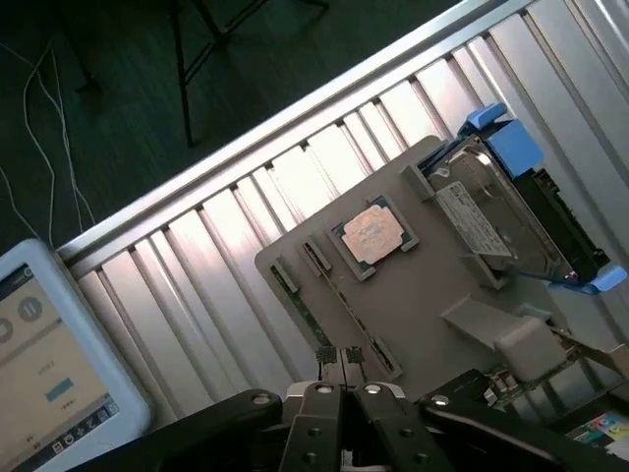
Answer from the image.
[INFO] camera-to-spot at (82, 452) distance: 0.34 metres
[INFO] camera-to-spot at (587, 40) distance: 0.36 metres
[INFO] camera-to-spot at (561, 296) distance: 0.35 metres
[INFO] camera-to-spot at (566, 70) distance: 0.36 metres
[INFO] camera-to-spot at (101, 214) distance: 1.27 metres
[INFO] camera-to-spot at (495, 23) distance: 0.36 metres
[INFO] the spot at (113, 73) depth (from camera): 1.27 metres
